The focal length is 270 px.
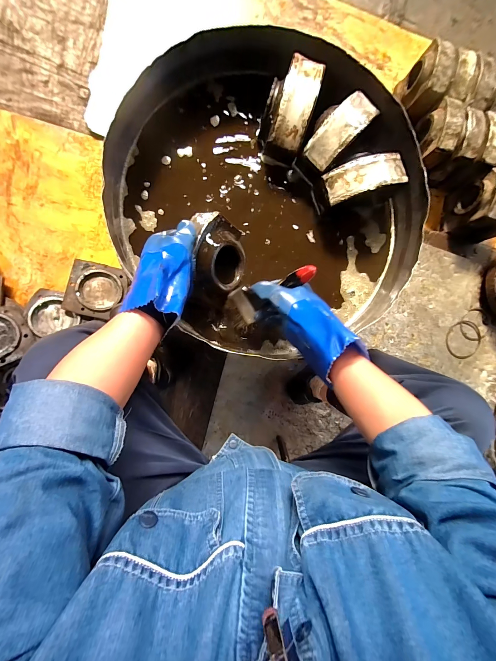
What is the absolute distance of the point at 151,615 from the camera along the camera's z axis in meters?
0.18

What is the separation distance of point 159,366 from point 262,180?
518 mm

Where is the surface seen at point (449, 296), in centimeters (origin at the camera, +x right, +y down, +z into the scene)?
(70.2, -11.8, 93.8)

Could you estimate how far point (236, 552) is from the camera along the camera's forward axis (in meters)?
0.21

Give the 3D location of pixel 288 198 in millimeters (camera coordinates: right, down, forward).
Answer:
(83, -270, 550)

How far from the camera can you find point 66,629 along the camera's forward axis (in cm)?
14.8

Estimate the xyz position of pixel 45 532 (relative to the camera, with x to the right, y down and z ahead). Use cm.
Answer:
(-13.8, 13.8, 18.3)

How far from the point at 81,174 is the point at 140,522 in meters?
0.94

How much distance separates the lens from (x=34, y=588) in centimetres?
16.0

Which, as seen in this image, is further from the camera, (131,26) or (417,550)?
(131,26)

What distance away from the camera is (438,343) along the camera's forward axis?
929 millimetres

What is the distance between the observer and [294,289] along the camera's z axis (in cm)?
43.6

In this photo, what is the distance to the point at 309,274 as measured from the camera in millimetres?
418

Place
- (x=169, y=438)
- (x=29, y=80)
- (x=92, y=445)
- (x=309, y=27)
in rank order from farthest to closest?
1. (x=309, y=27)
2. (x=29, y=80)
3. (x=169, y=438)
4. (x=92, y=445)

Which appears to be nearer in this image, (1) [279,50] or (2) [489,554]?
(2) [489,554]

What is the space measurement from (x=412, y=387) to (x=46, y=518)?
0.47m

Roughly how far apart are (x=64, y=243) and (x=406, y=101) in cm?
116.1

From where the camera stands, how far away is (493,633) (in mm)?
150

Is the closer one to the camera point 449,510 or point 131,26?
point 449,510

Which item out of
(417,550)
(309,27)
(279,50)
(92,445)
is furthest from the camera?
(309,27)

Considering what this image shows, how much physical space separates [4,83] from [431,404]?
1346 mm

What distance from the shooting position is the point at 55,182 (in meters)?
0.79

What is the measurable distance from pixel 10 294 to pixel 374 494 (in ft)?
3.28
